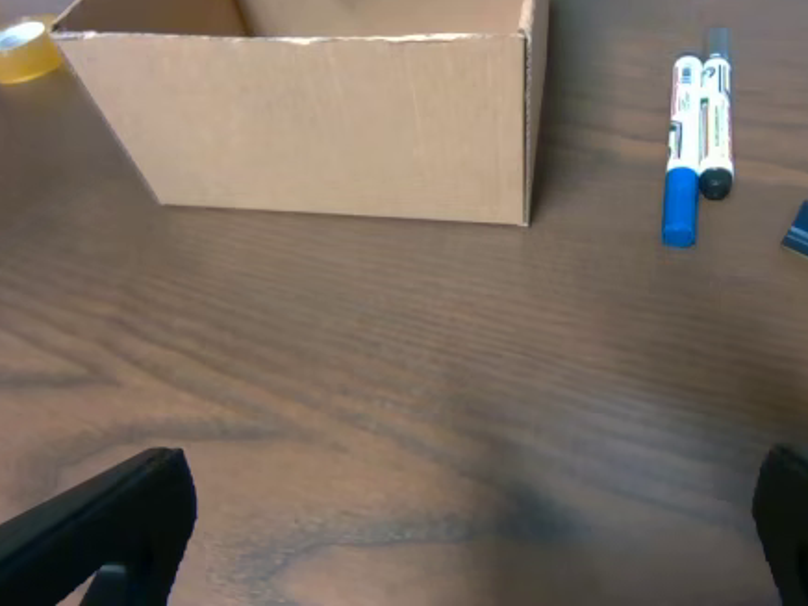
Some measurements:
In which lateral direction, left or right, does the blue-capped marker at (681, 199) sit relative to the gripper? Tell me briefly.

Measured against the claw, the blue-capped marker at (681, 199) lies right.

